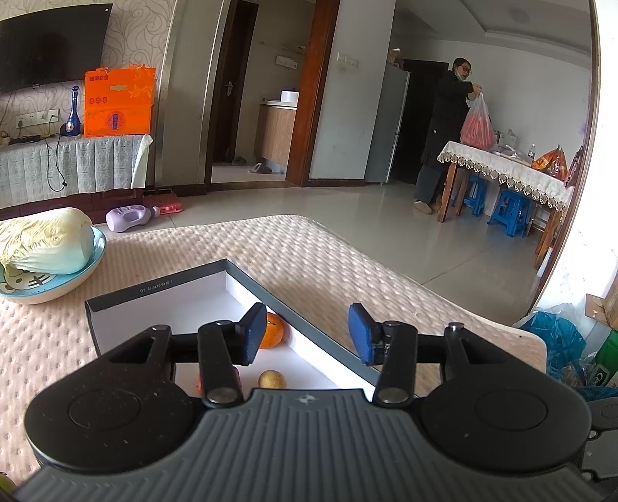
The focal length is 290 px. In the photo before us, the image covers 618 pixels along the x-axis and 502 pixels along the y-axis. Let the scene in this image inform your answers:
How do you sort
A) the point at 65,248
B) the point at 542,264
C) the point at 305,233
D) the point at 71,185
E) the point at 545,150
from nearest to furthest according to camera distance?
the point at 65,248 < the point at 305,233 < the point at 71,185 < the point at 542,264 < the point at 545,150

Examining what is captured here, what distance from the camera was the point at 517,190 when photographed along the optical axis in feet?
6.260

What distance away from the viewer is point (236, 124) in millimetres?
3259

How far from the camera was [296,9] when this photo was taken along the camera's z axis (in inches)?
113.85

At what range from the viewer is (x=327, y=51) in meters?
2.202

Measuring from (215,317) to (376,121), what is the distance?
3.201 m

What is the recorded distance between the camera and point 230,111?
3.148m

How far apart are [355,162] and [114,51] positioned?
259.7 centimetres

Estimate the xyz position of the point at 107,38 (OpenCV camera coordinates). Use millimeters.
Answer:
(-1319, -1341, 1164)

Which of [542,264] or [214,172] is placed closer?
[542,264]

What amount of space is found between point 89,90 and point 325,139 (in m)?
2.140

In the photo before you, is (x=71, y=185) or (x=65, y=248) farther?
(x=71, y=185)

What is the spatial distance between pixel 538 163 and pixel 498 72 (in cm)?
222.4

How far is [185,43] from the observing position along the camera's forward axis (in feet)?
4.980

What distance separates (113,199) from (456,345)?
1.773 meters

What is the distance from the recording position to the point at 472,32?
2.860 metres

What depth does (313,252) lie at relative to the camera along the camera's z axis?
1.562 feet

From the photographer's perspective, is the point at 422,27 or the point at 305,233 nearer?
the point at 305,233

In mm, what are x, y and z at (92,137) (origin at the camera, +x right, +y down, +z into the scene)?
(-1161, -563, 1153)

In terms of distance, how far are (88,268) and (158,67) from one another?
1909mm

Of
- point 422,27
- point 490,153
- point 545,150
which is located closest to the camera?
point 490,153

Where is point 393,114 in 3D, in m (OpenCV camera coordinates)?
(1.025, -1.542, 3.137)

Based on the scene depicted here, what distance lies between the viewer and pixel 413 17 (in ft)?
10.296
